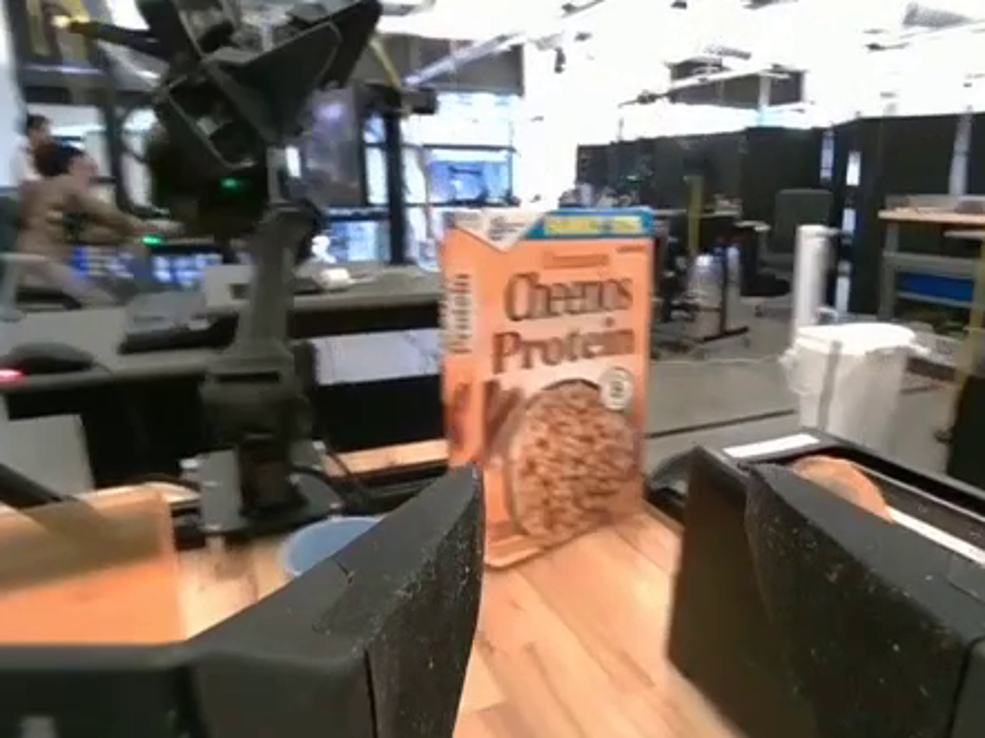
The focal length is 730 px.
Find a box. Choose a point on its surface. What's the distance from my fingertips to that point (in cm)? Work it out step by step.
Where the fingertips would meet: pixel (628, 491), depth ≈ 10.9 cm
Box: pixel (544, 270), depth ≈ 60.3 cm
Ahead = object depth - fingertip depth = 60.3 - 10.9 = 49.4 cm
Right of the fingertips ≈ -2.1 cm
Down from the fingertips ≈ -9.9 cm
Straight-line distance = sqrt(ahead^2 + right^2 + down^2) = sqrt(49.4^2 + (-2.1)^2 + (-9.9)^2) = 50.4 cm
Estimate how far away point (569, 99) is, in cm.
505.4
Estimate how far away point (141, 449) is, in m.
1.041
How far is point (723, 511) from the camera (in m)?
0.445
